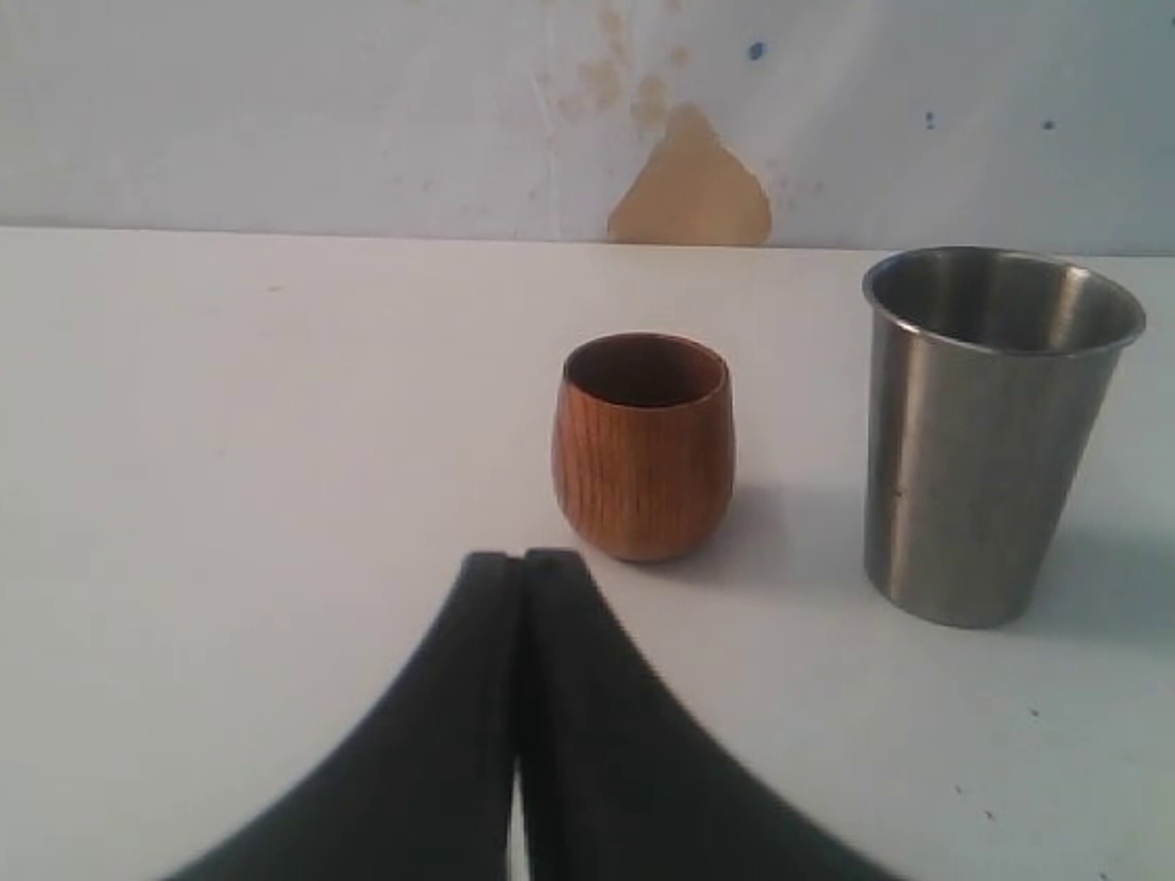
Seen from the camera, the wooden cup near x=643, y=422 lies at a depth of 15 inches.
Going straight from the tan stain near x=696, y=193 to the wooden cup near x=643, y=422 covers 13 inches.
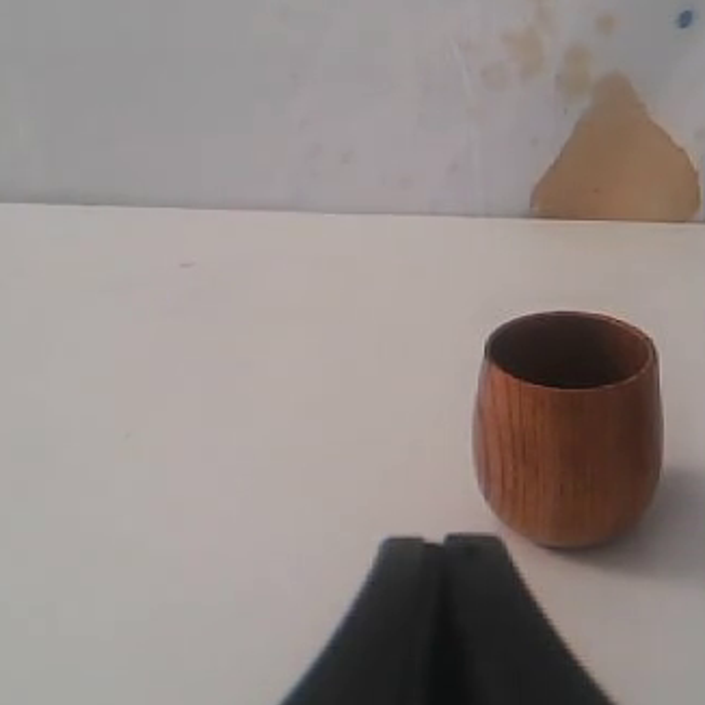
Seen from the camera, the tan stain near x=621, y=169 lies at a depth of 27 inches.
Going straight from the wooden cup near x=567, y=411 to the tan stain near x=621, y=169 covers 13 inches.
